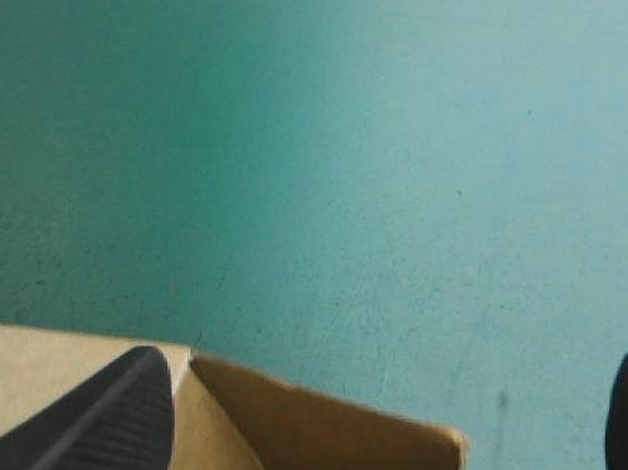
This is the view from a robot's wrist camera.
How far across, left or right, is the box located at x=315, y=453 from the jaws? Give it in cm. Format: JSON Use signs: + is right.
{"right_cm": -3.2}
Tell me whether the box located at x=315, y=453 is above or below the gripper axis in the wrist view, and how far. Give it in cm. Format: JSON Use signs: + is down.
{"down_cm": 13.6}
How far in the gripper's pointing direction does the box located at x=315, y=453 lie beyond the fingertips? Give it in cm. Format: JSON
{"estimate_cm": 15.1}
